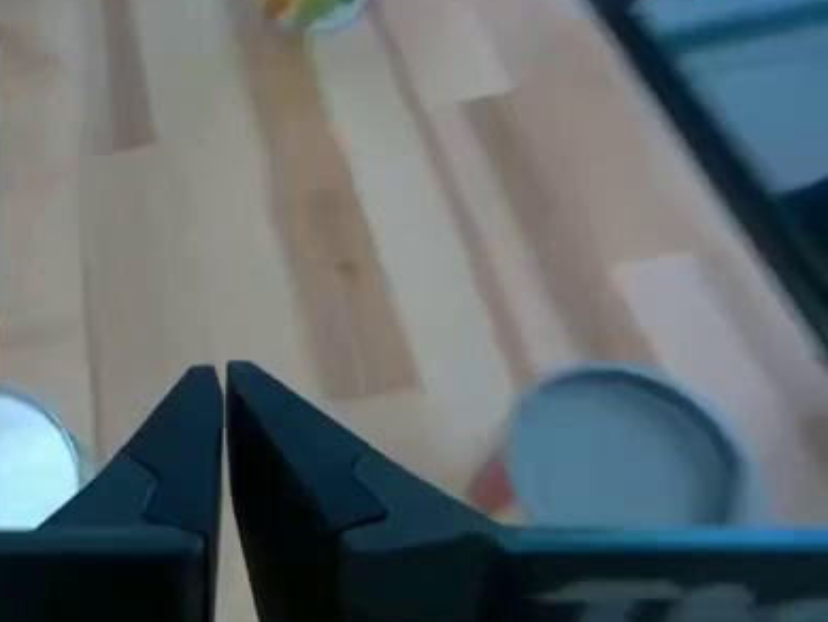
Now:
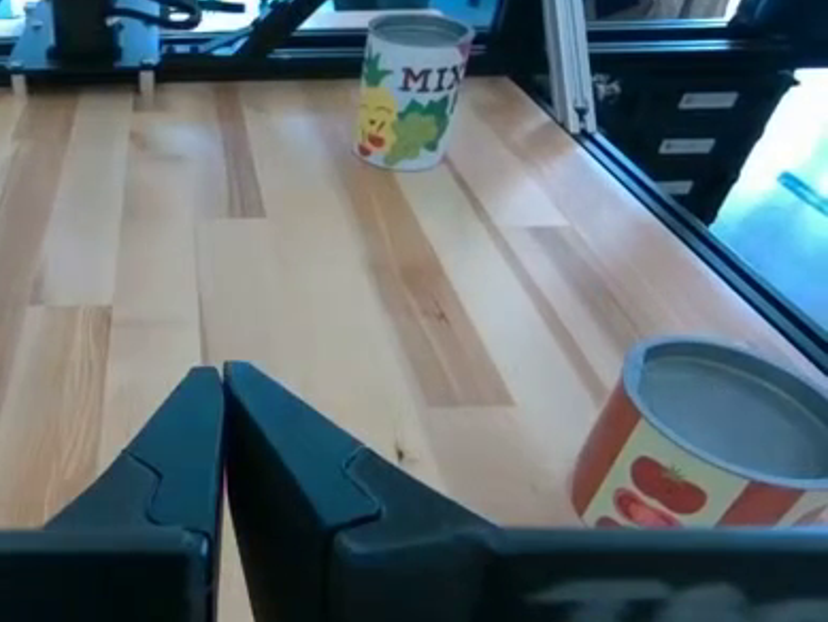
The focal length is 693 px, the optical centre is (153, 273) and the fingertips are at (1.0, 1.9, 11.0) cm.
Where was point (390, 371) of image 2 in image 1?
[290, 360]
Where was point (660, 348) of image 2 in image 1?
[571, 376]
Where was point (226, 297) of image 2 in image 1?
[115, 277]
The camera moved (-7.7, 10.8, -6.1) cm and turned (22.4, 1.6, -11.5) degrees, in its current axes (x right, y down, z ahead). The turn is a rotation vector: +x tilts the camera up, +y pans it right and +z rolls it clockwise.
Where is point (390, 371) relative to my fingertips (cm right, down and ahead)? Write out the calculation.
Same point in image 1: (290, 360)
Lens distortion: small
With the camera's turn undone = (290, 360) rotated by (-22.4, -1.6, 11.5) degrees = (236, 692)
Parallax in y = 692 - 371 = 321 px
Pixels from centre = 692 - 273 = 419 px
Depth = (focal length * move down - pixels from centre * move ahead) / parallax = (693 * 10.8 - 419 * (-6.1)) / 321 = (7484.4 - (-2555.9)) / 321 = 10040.3 / 321 = 31.3 cm
Right of the camera = (x - centre x) * depth / focal length = (390 - 153) * 31.3 / 693 = 10.7 cm
Down from the camera = (y - centre y) * depth / focal length = (371 - 273) * 31.3 / 693 = 4.4 cm
From the fingertips = (right, down, depth) - fingertips = (10.7, 4.4, 31.3) - (1.0, 1.9, 11.0) = (9.7, 2.5, 20.3) cm
Between the fingers? no
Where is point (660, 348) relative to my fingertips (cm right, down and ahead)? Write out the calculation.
Same point in image 1: (571, 376)
Lens distortion: small
With the camera's turn undone = (571, 376) rotated by (-22.4, -1.6, 11.5) degrees = (553, 781)
Parallax in y = 781 - 348 = 433 px
Pixels from centre = 781 - 273 = 508 px
Depth = (focal length * move down - pixels from centre * move ahead) / parallax = (693 * 10.8 - 508 * (-6.1)) / 433 = (7484.4 - (-3098.8)) / 433 = 10583.2 / 433 = 24.4 cm
Right of the camera: about 18.1 cm
Down from the camera: about 2.7 cm
From the fingertips = (right, down, depth) - fingertips = (18.1, 2.7, 24.4) - (1.0, 1.9, 11.0) = (17.1, 0.8, 13.4) cm
Between the fingers? no
